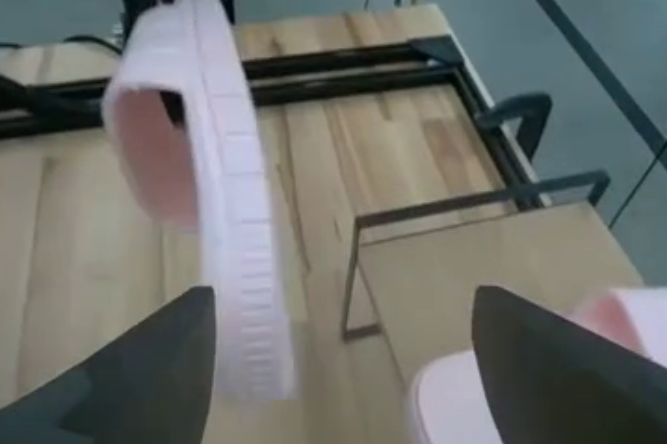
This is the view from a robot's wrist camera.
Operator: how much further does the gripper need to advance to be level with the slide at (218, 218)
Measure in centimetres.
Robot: 10.8 cm.
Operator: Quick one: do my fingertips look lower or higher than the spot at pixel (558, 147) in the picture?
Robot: Lower.
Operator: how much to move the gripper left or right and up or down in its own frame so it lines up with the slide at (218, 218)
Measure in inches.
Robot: Left by 1.6 in / down by 1.0 in.
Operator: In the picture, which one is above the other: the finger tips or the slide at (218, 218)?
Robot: The slide at (218, 218).
